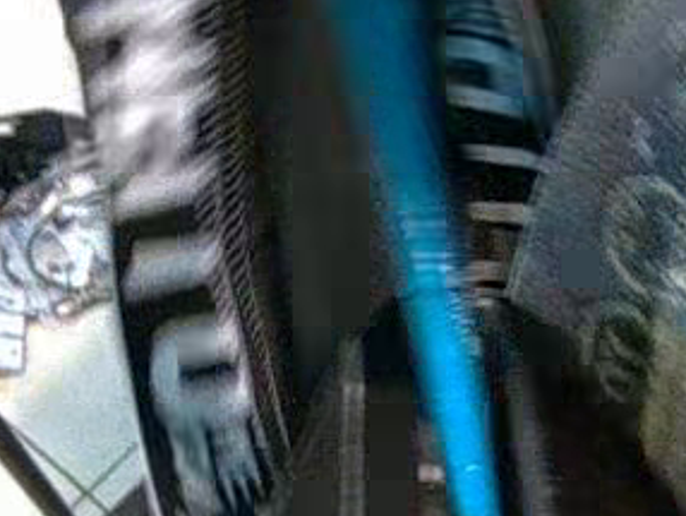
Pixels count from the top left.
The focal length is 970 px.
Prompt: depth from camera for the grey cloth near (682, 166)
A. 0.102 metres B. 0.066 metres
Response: A

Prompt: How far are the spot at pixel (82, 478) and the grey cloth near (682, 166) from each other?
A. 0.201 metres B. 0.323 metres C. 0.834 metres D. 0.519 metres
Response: C

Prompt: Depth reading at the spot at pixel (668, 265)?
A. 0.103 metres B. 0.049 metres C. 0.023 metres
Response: A

